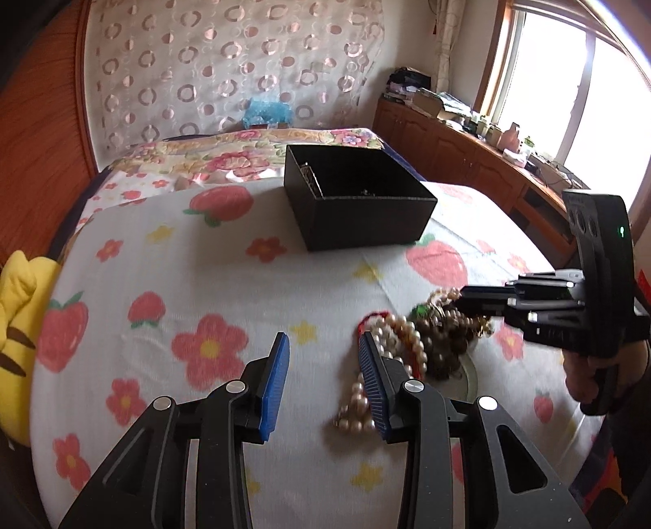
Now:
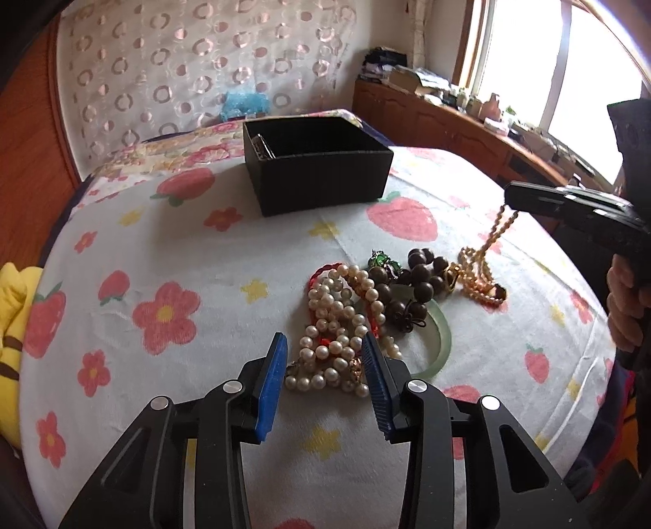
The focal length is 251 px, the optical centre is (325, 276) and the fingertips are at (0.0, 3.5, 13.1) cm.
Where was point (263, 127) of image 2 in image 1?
[308, 154]
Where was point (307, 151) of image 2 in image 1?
[359, 192]
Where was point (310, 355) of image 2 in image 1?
[363, 402]
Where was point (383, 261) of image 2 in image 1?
[426, 312]
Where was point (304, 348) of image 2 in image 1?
[355, 394]
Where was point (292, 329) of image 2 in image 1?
[343, 376]
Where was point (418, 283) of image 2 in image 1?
[454, 335]
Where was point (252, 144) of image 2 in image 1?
[301, 174]
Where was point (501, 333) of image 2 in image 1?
[516, 380]
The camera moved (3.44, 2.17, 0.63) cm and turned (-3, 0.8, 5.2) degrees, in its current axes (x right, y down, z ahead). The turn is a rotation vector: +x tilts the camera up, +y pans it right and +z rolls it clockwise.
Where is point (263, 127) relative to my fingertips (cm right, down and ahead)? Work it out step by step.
Same point in image 1: (308, 154)
Lens distortion: too large to triangulate
Depth by eye ≈ 25.1 cm
Right of the camera ≈ -7.3 cm
Down from the camera ≈ -17.5 cm
From the fingertips = (right, down, depth) − fingertips = (-7.3, -17.5, 25.1) − (0.0, 3.5, 13.1) = (-7.3, -21.0, 12.0) cm
Between the fingers? no
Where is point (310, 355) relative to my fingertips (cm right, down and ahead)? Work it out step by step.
Same point in image 1: (363, 402)
Lens distortion: too large to triangulate
Depth by eye ≈ 12.9 cm
Right of the camera = (x − centre x) × depth ÷ focal length = (310 − 325) × 12.9 ÷ 251 = -0.8 cm
Down from the camera = (y − centre y) × depth ÷ focal length = (355 − 276) × 12.9 ÷ 251 = 4.1 cm
From the fingertips = (right, down, depth) − fingertips = (-0.8, 4.1, 12.9) − (0.0, 3.5, 13.1) = (-0.8, 0.6, -0.2) cm
Between the fingers? yes
